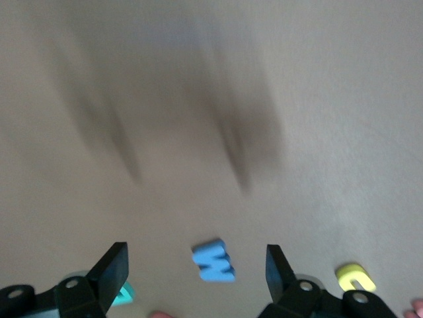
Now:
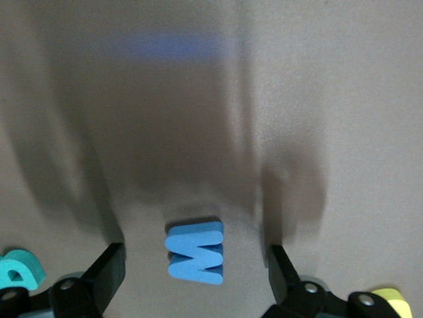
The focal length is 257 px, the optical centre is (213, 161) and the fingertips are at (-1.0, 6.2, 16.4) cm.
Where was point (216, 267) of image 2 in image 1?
[228, 270]
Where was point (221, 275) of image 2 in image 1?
[233, 275]
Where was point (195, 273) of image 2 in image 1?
[216, 276]
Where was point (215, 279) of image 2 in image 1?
[230, 278]
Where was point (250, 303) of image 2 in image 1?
[260, 292]
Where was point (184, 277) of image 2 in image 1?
[211, 280]
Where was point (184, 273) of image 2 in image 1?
[210, 277]
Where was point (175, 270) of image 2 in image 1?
[204, 276]
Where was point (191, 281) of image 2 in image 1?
[216, 282]
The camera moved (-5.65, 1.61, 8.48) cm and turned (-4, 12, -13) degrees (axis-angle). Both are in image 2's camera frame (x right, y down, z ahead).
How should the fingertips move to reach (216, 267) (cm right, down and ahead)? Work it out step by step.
In image 1: (228, 270)
Lens distortion: small
Corrected for the turn = (228, 270) rotated by (4, -12, 13) degrees = (152, 246)
Shift in x = 152 − 216 = -64 px
Pixels from centre = 152 − 213 = -61 px
Depth = (focal length × move right − pixels from centre × move ahead) / shift = (257 × (-5.65) − (-61) × 8.48) / (-64) = (-1452.05 − (-517.28)) / (-64) = -934.77 / (-64) = 14.6 cm
Right of the camera = (x − centre x) × depth / focal length = (216 − 213) × 14.6 / 257 = 0.2 cm
Down from the camera = (y − centre y) × depth / focal length = (267 − 161) × 14.6 / 257 = 6.0 cm
From the fingertips = (right, down, depth) − fingertips = (0.2, 6.0, 14.6) − (-1.0, 6.2, 16.4) = (1.2, -0.2, -1.8) cm
If I closed now, would that point be between the fingertips? yes
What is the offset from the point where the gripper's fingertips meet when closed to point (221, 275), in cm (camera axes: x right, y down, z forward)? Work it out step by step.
In image 1: (233, 275)
Lens distortion: small
Corrected for the turn = (233, 275) rotated by (4, -12, 13) degrees = (156, 251)
Shift in x = 156 − 221 = -65 px
Pixels from centre = 156 − 213 = -57 px
Depth = (focal length × move right − pixels from centre × move ahead) / shift = (257 × (-5.65) − (-57) × 8.48) / (-65) = (-1452.05 − (-483.36)) / (-65) = -968.69 / (-65) = 14.9 cm
Right of the camera = (x − centre x) × depth / focal length = (221 − 213) × 14.9 / 257 = 0.5 cm
Down from the camera = (y − centre y) × depth / focal length = (275 − 161) × 14.9 / 257 = 6.6 cm
From the fingertips = (right, down, depth) − fingertips = (0.5, 6.6, 14.9) − (-1.0, 6.2, 16.4) = (1.5, 0.4, -1.5) cm
If I closed now, would that point be between the fingertips? yes
